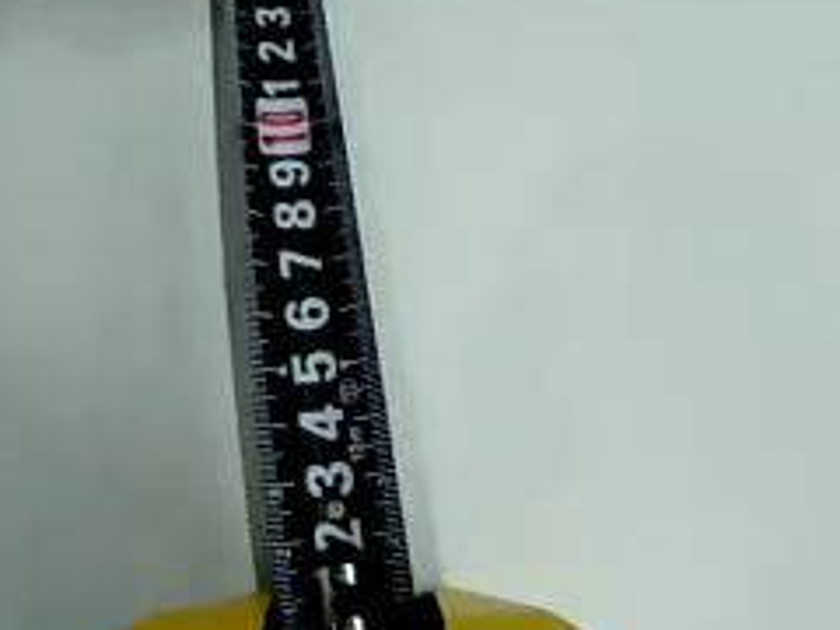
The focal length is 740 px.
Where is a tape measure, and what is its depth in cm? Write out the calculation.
Location: (313, 400)
Edge pixels: (228, 272), (360, 257)
Size in the image = √((360 - 228)² + (272 - 257)²) = 133 px
Real size ≈ 2.5 cm
Depth = focal length · real size / size in the image = 740 · 2.5 / 133 = 13.9 cm
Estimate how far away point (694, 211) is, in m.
0.151
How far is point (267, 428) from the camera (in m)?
0.124
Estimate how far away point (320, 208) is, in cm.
13.9
